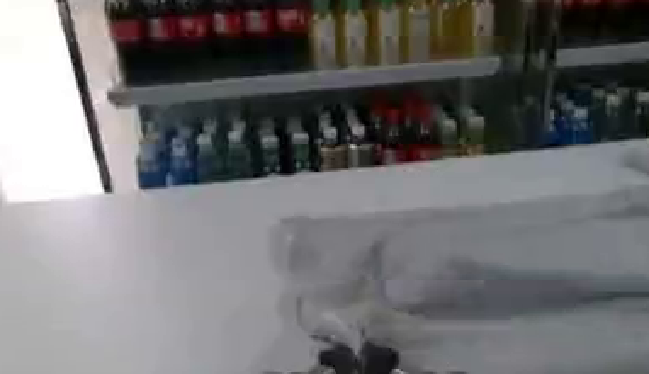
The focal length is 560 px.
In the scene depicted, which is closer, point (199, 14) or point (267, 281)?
point (267, 281)

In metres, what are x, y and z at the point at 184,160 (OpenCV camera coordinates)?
(-0.331, -0.061, 1.329)

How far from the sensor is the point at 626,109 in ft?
4.63

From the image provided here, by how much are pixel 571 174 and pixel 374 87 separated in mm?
1018

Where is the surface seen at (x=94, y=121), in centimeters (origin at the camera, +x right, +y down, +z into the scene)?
(-48.4, -13.6, 118.5)

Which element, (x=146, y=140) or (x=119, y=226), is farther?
(x=146, y=140)

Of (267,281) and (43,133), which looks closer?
(267,281)

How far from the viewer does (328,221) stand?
438 mm

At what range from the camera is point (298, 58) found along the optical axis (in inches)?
51.15

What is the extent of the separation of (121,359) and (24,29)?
5.996 feet

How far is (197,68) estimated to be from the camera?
4.192 ft

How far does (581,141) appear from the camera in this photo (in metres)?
1.41

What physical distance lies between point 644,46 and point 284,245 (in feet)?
4.04

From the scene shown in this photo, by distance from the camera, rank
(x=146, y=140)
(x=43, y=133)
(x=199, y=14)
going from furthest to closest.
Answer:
1. (x=43, y=133)
2. (x=146, y=140)
3. (x=199, y=14)

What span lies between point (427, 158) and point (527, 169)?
0.84 metres

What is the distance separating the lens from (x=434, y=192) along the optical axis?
1.651ft

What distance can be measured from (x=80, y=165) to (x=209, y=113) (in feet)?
2.56

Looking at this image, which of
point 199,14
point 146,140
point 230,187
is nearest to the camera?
point 230,187

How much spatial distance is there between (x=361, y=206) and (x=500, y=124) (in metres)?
0.99

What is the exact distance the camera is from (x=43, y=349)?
1.094 feet

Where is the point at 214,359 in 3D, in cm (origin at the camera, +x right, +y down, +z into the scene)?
(-6.3, 9.9, 31.6)

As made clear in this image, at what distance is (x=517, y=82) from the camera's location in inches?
50.01

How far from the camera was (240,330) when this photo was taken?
1.115ft
